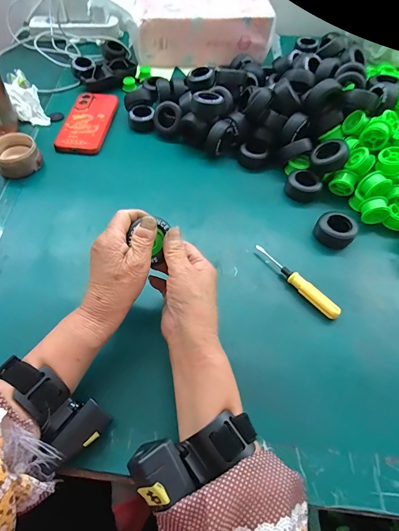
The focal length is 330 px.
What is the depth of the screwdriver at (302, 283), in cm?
39.7
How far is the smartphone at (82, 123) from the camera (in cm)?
57.7
